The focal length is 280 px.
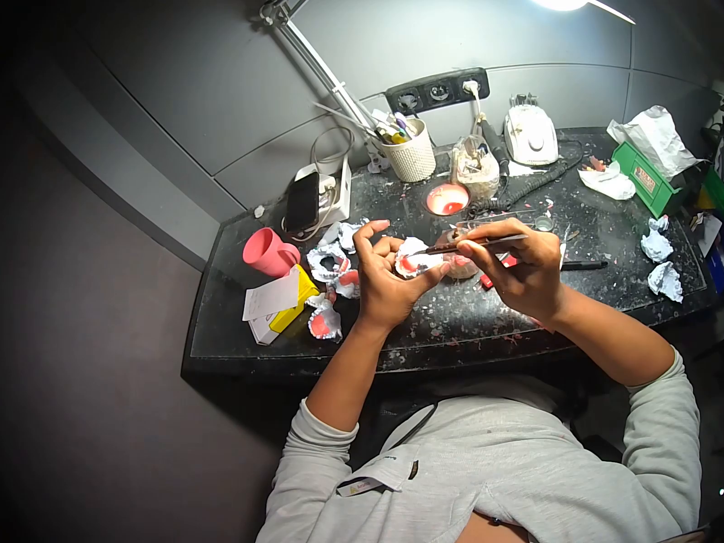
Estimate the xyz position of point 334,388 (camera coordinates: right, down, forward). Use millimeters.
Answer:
(-41, 164, 370)

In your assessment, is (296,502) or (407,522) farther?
(296,502)

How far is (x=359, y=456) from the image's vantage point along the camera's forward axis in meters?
0.388

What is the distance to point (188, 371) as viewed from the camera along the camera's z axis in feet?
2.053

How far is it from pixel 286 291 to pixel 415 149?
14.32 inches

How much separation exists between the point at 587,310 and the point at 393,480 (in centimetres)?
28.3

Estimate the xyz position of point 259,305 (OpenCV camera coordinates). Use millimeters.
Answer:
(-207, 67, 536)

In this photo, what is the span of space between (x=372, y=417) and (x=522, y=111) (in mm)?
666

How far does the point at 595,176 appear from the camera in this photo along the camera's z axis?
36.1cm

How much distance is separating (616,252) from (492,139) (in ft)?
1.059

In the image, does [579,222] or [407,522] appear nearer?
[407,522]

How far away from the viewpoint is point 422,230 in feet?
1.628

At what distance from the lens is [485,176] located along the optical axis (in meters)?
0.416

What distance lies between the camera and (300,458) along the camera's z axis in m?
0.330

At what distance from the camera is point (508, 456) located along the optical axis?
23.1 centimetres

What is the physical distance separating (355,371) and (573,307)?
0.290 m

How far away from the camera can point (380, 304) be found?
35.6 cm

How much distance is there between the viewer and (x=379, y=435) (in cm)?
40.4

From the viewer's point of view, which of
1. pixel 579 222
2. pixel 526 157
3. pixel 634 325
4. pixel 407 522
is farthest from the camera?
pixel 526 157

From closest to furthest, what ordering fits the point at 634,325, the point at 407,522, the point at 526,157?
the point at 407,522 < the point at 634,325 < the point at 526,157

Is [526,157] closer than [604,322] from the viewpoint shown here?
No

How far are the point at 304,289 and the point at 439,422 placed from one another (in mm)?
324

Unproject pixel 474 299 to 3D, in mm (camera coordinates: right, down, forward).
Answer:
(169, 41, 397)
